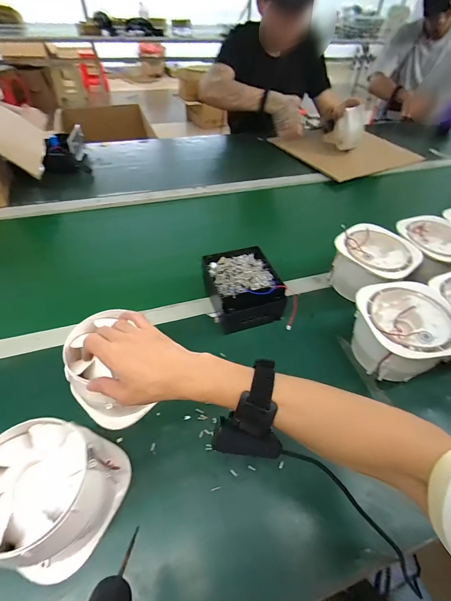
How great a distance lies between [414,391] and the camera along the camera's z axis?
0.47 m

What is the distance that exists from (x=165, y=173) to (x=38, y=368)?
1155mm

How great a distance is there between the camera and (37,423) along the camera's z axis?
312 mm

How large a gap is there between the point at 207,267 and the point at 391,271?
33.1cm

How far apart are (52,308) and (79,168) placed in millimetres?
491

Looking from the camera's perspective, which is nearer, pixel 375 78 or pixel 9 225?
pixel 9 225

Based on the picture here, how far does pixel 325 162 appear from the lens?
50.88 inches

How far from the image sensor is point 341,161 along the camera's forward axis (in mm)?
1184

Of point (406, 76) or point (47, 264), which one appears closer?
point (47, 264)

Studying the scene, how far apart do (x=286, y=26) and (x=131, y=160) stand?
81.5 centimetres

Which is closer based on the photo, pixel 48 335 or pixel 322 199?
pixel 48 335

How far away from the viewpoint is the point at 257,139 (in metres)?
1.25

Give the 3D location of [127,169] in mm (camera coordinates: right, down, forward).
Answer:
(-336, -448, 975)

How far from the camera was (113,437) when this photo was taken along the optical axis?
1.265 ft

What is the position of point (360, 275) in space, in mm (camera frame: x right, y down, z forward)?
(240, -44, 509)

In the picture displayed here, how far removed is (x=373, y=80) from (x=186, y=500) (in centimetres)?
214.4

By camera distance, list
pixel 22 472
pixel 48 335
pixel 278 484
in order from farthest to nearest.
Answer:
pixel 48 335 → pixel 278 484 → pixel 22 472

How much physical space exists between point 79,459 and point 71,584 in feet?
0.46

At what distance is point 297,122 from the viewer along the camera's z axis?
1.12 metres

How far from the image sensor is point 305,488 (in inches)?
14.17

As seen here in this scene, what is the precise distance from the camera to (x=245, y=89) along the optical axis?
1.03m

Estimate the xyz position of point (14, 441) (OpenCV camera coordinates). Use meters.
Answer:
(-0.224, 0.150, 0.303)

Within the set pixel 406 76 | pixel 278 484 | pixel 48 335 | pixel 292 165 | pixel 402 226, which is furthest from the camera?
pixel 406 76
